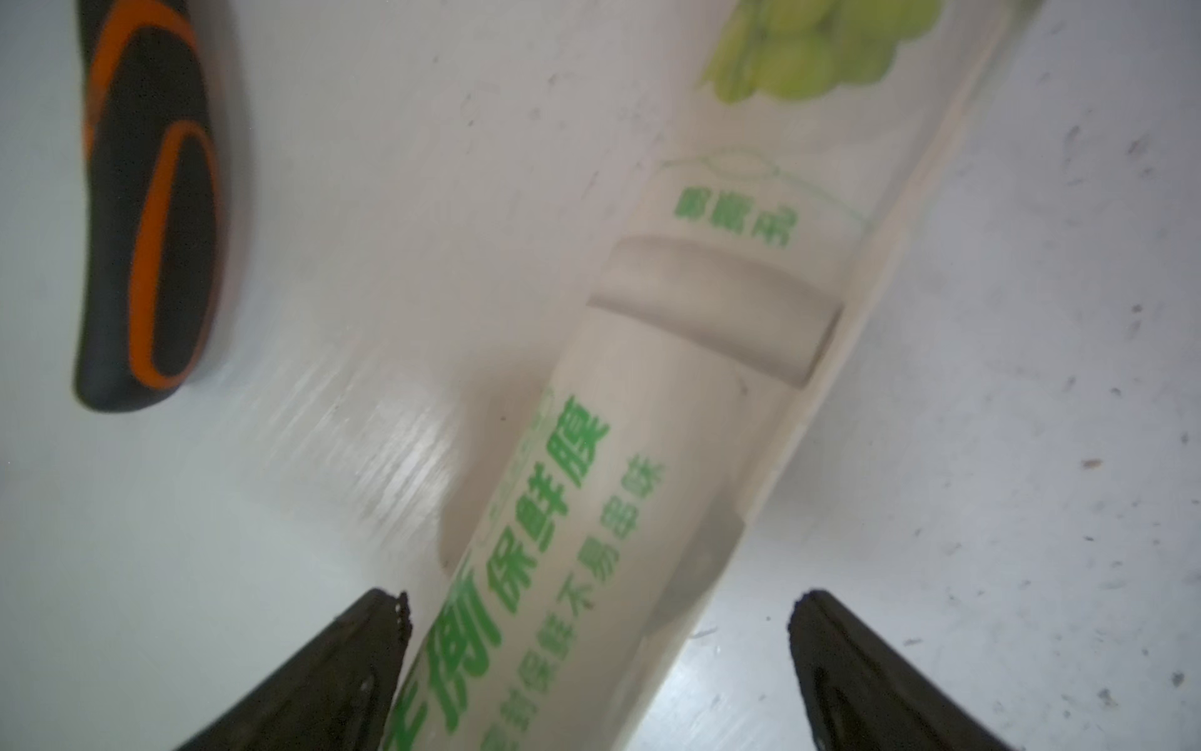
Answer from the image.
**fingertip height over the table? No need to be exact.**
20 mm.

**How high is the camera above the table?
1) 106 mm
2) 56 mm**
1)

